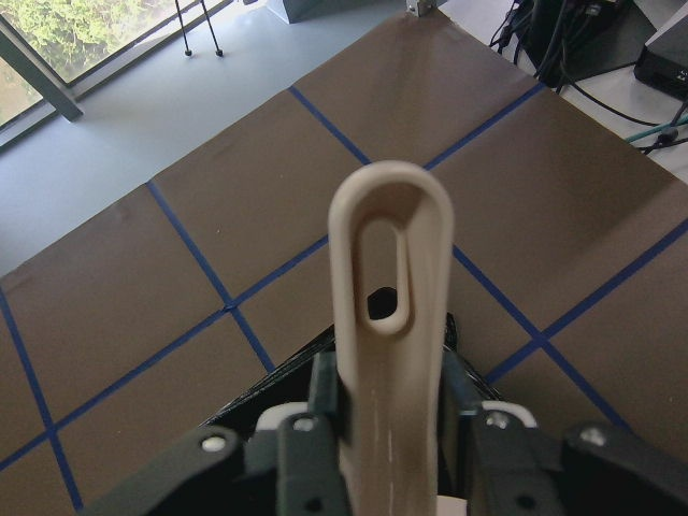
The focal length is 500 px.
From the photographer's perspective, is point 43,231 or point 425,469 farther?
point 43,231

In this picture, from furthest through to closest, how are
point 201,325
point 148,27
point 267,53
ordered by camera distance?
1. point 148,27
2. point 267,53
3. point 201,325

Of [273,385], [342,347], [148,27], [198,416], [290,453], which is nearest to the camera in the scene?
[290,453]

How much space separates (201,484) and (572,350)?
1.517 ft

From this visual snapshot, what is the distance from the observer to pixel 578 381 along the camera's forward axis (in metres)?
0.474

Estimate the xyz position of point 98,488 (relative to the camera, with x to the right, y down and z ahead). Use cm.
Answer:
(-26.4, 24.0, 51.9)

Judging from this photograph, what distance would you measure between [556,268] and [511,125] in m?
0.191

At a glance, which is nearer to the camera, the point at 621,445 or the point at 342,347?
the point at 621,445

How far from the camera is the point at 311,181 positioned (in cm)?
62.7

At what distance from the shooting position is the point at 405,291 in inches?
5.92

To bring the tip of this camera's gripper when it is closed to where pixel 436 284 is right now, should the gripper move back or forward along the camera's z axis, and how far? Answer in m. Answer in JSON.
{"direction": "back", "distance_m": 0.021}

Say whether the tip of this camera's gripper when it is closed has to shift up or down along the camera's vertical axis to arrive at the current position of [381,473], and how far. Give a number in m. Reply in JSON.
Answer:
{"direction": "down", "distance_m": 0.032}

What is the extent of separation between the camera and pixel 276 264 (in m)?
0.588

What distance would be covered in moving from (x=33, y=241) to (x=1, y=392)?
139.3 cm

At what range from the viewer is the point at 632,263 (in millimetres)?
511

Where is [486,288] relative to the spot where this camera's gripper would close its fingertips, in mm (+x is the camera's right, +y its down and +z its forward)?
(129, -5, 370)

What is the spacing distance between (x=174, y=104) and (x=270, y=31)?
474 mm

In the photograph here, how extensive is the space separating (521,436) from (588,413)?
1.359 ft

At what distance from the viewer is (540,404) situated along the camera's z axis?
47.2 centimetres

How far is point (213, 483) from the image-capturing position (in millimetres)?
97

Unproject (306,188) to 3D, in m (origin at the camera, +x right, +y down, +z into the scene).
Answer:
(-0.057, -0.085, 0.624)

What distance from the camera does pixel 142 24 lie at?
2.050 metres

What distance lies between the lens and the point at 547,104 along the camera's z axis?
609 mm

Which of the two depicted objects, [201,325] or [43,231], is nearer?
[201,325]

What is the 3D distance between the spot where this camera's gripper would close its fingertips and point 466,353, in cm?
36.6

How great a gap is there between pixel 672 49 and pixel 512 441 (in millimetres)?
726

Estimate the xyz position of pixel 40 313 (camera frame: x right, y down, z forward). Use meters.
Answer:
(-0.388, 0.070, 0.622)
